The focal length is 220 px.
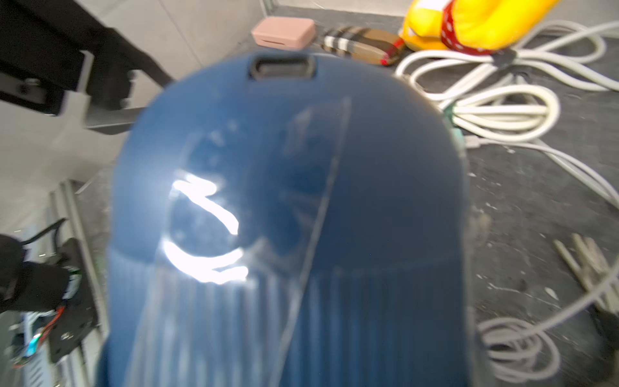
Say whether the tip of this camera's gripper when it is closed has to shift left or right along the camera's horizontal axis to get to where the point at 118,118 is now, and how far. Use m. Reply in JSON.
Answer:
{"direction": "left", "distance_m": 0.123}

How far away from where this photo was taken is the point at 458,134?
26.0 centimetres

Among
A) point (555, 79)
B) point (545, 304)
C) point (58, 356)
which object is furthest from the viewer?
point (58, 356)

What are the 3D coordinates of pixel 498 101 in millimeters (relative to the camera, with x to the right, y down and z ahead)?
(233, -100, 251)

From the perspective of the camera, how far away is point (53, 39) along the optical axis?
125 millimetres

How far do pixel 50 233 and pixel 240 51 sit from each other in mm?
565

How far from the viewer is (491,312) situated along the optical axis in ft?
0.642

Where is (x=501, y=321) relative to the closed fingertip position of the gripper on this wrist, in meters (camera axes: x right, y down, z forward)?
(0.179, 0.054, 0.096)

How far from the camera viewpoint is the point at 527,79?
0.877 ft

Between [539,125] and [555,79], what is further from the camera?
[555,79]

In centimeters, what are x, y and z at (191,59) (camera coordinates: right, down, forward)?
(-29.6, -34.7, 60.2)

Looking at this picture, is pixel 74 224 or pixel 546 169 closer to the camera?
pixel 546 169

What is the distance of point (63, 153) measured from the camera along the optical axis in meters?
0.493

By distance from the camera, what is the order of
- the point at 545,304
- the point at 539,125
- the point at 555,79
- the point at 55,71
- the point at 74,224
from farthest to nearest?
the point at 74,224 → the point at 555,79 → the point at 539,125 → the point at 545,304 → the point at 55,71

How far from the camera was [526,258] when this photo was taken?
20.6 centimetres

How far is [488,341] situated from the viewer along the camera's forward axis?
0.615 feet

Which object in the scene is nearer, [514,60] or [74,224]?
[514,60]

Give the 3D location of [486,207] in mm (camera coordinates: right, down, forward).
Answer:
(205, 14, 236)

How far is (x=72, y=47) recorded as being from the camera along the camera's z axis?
0.440 feet

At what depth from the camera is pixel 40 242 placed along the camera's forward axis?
429mm

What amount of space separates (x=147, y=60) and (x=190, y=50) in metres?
0.549

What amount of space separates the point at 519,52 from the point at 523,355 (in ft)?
0.971

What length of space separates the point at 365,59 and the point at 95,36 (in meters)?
0.356

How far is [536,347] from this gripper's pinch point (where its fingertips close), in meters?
0.222

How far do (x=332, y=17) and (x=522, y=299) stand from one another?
586 millimetres

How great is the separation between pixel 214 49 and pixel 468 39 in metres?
0.628

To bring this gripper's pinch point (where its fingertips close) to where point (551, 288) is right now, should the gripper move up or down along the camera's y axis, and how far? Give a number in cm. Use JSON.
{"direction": "down", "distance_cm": 2.7}
